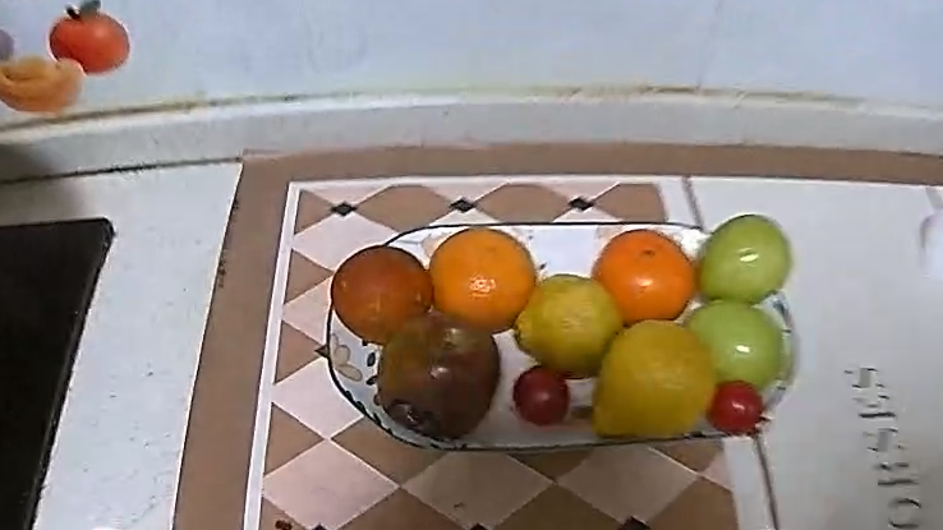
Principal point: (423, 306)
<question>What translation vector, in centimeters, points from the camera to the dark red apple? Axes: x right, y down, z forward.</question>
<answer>(0.2, 2.7, 38.9)</answer>
